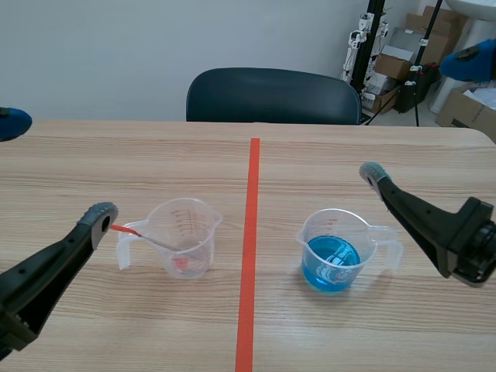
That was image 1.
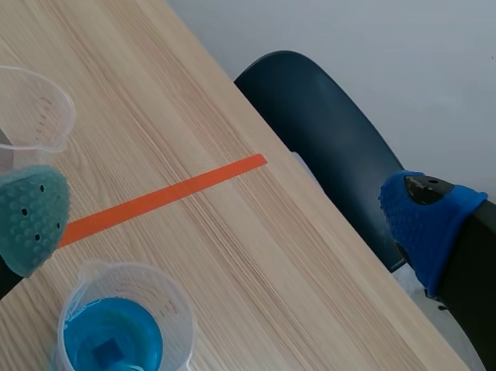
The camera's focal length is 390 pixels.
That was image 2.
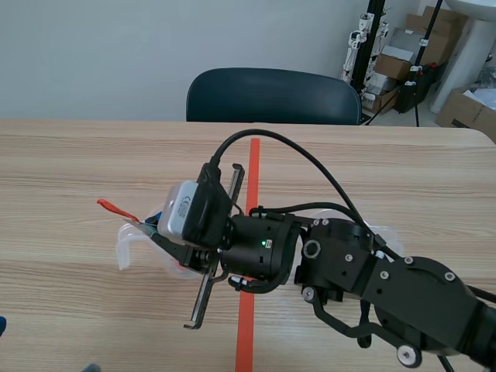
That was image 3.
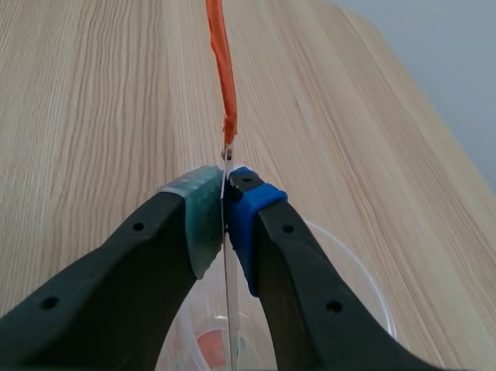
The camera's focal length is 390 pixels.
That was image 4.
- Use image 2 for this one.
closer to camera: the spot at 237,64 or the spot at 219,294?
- the spot at 219,294
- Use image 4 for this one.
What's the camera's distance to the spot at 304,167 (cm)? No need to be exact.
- 35 centimetres
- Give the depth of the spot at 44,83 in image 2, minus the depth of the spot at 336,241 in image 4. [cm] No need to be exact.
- 5 centimetres
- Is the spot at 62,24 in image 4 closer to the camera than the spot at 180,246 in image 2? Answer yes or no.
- yes
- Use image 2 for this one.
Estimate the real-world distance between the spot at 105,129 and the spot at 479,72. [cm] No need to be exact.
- 117 centimetres
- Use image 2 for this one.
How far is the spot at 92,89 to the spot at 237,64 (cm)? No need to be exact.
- 78 centimetres
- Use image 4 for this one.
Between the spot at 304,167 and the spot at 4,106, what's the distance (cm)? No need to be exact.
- 24 centimetres
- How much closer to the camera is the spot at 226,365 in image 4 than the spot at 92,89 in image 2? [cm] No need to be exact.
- 28 centimetres
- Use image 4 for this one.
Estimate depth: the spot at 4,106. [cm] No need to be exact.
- 27 centimetres
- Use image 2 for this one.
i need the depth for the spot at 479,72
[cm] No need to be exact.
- 117 centimetres
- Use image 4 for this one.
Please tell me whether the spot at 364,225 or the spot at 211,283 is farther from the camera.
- the spot at 364,225
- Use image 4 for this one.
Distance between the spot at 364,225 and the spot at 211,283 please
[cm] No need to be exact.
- 16 centimetres
